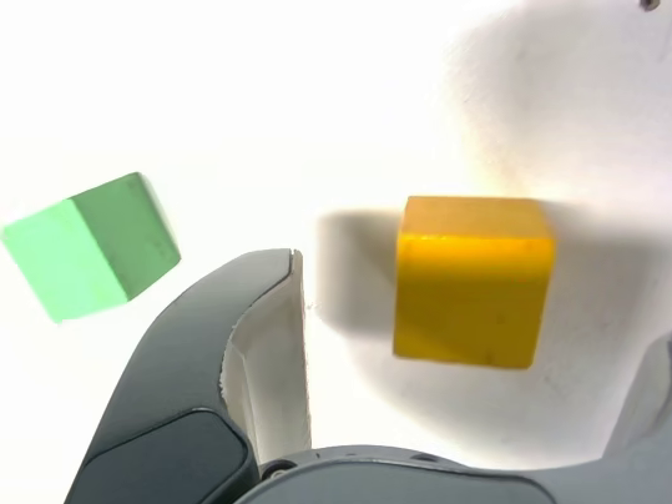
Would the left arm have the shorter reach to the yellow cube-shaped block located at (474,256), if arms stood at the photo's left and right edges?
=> no
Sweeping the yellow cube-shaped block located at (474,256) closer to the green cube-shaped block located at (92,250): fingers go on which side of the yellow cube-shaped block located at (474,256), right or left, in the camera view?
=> right
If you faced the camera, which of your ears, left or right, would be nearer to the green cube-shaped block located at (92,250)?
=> right
